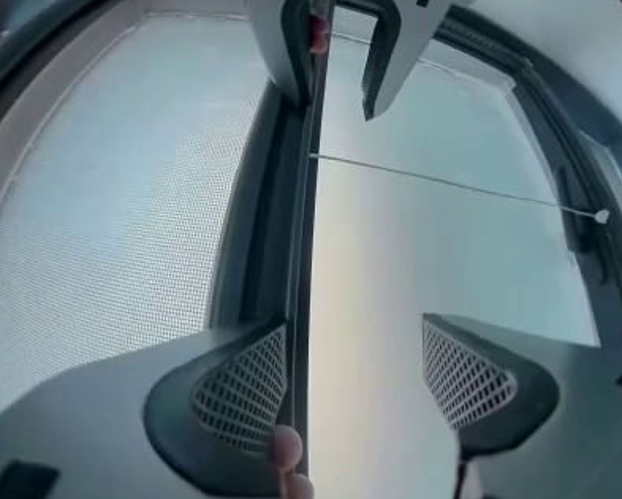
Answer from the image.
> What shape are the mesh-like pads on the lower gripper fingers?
They are roughly triangular, with a rounded corner.
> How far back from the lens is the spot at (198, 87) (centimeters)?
Close to 23.4 centimeters.
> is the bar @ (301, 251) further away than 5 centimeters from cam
Yes.
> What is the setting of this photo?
At a dark-framed window
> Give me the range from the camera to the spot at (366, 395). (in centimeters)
About 16.6 centimeters from the camera.
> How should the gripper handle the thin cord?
Grip it gently by its end and pull slowly, so it doesn't snap or come loose.
